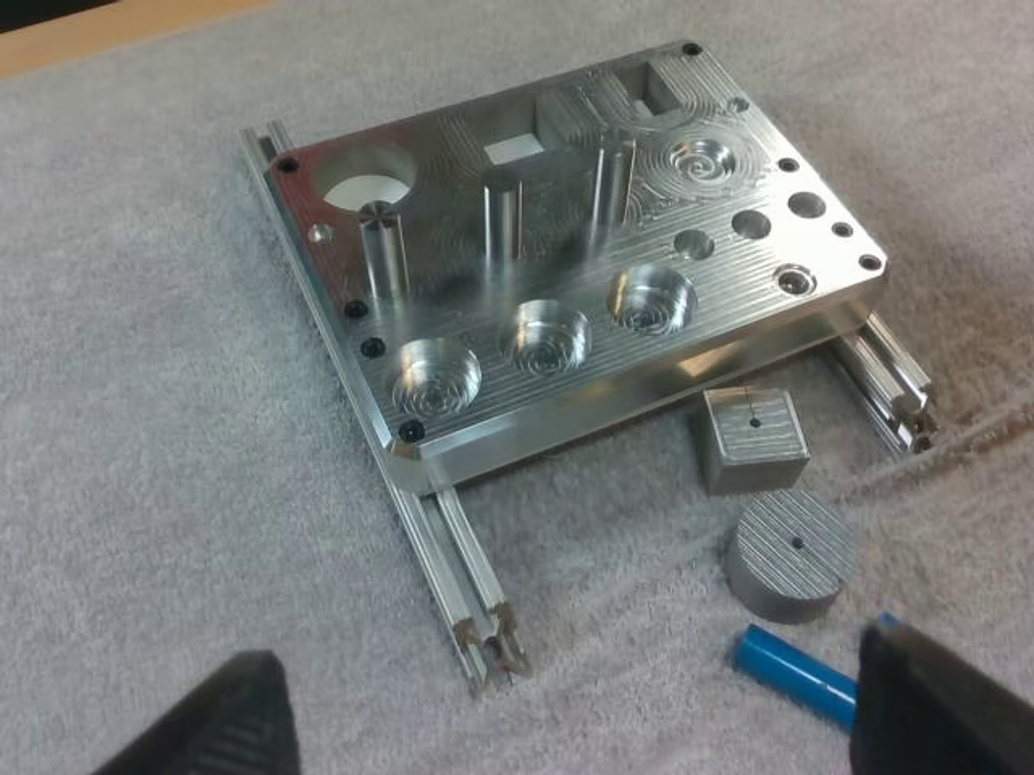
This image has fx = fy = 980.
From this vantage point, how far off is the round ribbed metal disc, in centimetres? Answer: 38.8
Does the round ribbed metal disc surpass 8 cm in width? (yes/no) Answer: no
